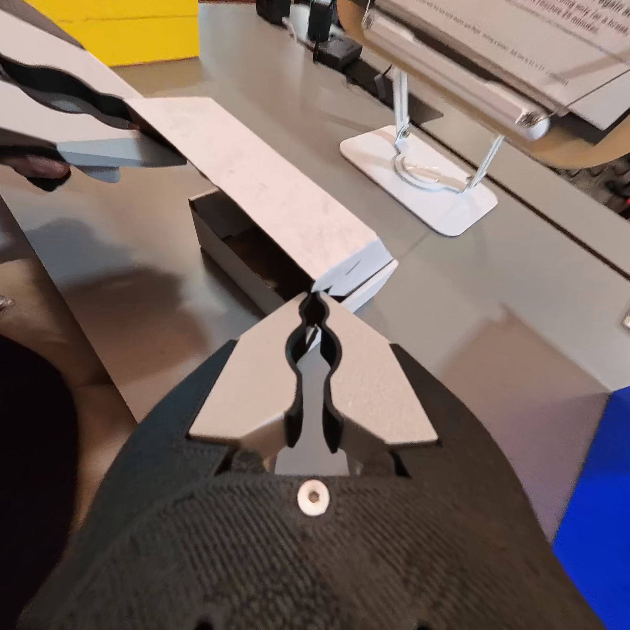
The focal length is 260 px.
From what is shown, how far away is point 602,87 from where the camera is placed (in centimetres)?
20.4

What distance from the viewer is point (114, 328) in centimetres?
21.1

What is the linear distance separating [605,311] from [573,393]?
15.7cm

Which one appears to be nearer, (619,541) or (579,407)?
(619,541)

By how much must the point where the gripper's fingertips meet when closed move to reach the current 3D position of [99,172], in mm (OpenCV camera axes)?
(-149, -85, 31)

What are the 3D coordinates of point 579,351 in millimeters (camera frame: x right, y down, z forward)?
(298, 41, 298)

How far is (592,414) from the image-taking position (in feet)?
0.855

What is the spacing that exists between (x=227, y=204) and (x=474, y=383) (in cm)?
28.6

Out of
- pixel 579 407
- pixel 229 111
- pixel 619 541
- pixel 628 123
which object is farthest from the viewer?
pixel 229 111

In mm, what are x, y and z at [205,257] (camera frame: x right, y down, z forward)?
(-108, -57, 260)

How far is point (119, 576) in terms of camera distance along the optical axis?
41mm

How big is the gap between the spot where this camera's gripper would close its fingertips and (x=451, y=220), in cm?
30.6

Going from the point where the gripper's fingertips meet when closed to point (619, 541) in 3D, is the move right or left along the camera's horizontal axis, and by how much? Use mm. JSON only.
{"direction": "right", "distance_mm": 191}

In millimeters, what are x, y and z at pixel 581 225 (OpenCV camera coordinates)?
(437, -146, 434)

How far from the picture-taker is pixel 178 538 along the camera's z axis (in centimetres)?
4.5

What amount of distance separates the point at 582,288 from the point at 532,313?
0.373 feet

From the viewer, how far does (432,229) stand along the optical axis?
1.156 feet

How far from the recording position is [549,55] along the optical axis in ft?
0.699

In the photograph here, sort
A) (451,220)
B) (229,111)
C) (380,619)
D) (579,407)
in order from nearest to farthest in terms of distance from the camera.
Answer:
(380,619), (579,407), (451,220), (229,111)

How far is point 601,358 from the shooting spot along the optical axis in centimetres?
30.0

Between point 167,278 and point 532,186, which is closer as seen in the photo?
point 167,278

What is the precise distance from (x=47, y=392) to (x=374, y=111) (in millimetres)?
616

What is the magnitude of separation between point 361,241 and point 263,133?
13.61 inches

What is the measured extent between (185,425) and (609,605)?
0.819ft

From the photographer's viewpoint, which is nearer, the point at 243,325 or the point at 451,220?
the point at 243,325

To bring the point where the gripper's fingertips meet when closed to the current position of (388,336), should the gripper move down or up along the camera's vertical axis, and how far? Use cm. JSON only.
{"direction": "down", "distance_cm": 3.6}

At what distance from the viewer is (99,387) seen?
26.3 centimetres
